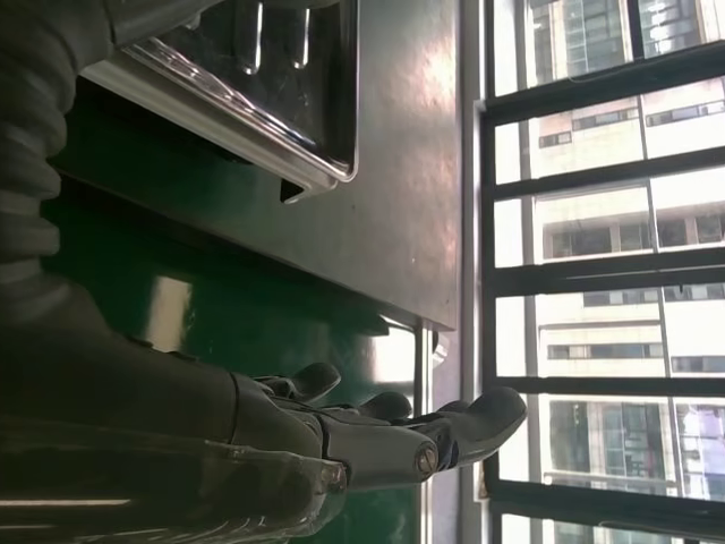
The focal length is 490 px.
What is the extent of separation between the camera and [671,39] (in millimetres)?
2180

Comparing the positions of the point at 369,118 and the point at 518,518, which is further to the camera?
the point at 518,518

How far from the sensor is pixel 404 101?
1.829 ft

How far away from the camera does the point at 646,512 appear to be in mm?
1685

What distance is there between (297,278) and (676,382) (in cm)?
199.3

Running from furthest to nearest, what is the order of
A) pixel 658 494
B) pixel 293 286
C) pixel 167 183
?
pixel 658 494 > pixel 293 286 > pixel 167 183

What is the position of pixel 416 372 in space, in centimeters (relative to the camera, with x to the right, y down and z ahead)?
(6.7, 12.3, 59.6)

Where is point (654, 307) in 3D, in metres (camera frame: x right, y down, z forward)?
(1.219, 0.149, 1.954)

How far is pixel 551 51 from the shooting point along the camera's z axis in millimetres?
2494

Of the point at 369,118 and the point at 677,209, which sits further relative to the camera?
the point at 677,209

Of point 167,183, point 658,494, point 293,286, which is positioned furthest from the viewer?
point 658,494

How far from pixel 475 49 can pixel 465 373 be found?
1656 mm

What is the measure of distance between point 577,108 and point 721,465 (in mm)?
1677

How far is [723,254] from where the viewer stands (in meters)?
1.879

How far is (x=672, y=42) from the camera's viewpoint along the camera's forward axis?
2175 millimetres

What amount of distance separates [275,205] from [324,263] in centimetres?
6.3

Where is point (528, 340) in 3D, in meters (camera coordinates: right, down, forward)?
(0.756, 0.312, 2.170)

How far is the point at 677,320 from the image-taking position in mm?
1896

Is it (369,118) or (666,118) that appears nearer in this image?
(369,118)

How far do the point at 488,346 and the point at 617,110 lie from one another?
1280 millimetres

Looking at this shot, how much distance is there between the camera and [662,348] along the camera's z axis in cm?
189.5

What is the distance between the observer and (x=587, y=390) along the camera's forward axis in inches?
78.35

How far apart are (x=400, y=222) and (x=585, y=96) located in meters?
2.224
